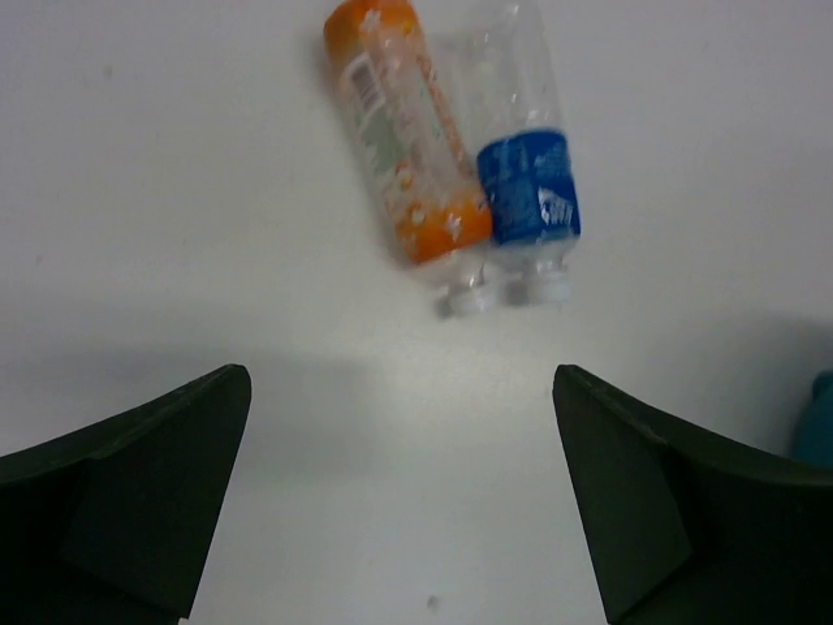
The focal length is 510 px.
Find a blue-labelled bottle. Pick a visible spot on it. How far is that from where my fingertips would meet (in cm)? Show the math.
Where the fingertips would meet: at (400, 375), depth ≈ 14.9 cm
Blue-labelled bottle: at (499, 70), depth ≈ 37.0 cm
Ahead = object depth − fingertip depth = 37.0 − 14.9 = 22.1 cm
Right of the fingertips ≈ 6.4 cm
Down from the fingertips ≈ -19.8 cm
Straight-line distance = √(ahead² + right² + down²) = √(22.1² + 6.4² + (-19.8)²) = 30.4 cm
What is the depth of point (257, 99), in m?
0.344
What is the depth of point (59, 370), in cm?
30.6
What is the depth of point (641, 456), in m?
0.091
